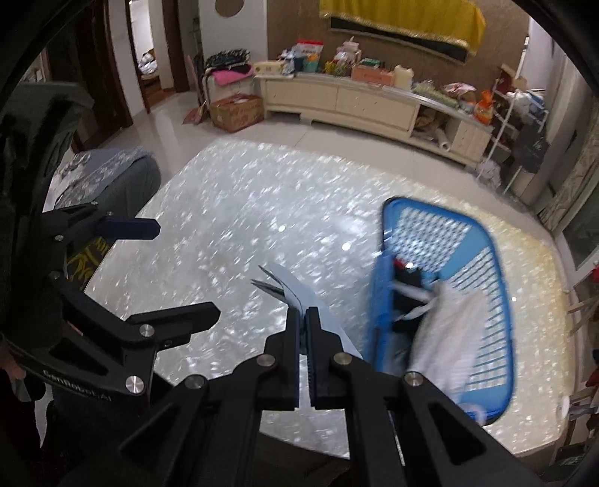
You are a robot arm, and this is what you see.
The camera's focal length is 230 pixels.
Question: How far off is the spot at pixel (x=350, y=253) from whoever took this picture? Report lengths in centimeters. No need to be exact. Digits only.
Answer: 38

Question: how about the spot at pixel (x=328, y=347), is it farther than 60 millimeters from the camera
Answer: Yes

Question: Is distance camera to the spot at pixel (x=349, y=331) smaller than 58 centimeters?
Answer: Yes

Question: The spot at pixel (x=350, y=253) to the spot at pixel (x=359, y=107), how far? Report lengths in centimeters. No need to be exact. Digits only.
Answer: 145

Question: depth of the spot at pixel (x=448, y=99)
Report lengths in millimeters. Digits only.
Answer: 1051

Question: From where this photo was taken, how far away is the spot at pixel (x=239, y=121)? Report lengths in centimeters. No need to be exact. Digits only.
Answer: 145

